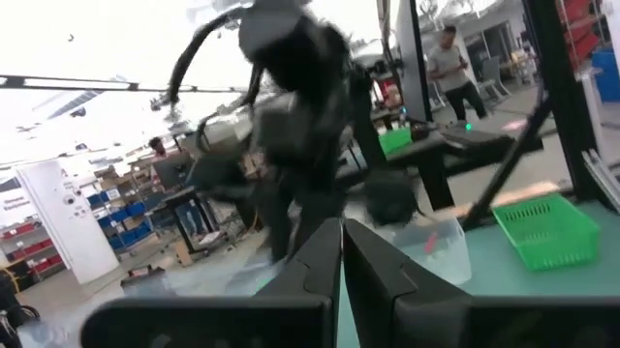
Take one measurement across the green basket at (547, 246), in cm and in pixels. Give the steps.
True size ≈ 14.0 cm
Edge pixels: (511, 242), (593, 222)
Apparent size = sqrt((593 - 511)^2 + (242 - 222)^2) = 84 px
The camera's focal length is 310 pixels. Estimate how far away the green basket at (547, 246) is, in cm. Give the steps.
Distance = focal length * true size / apparent size = 310 * 14.0 / 84 = 51.7 cm
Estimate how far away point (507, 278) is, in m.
0.499
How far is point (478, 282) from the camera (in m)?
0.519
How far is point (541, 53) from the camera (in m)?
0.565
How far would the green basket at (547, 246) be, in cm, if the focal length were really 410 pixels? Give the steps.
Distance = focal length * true size / apparent size = 410 * 14.0 / 84 = 68.3 cm
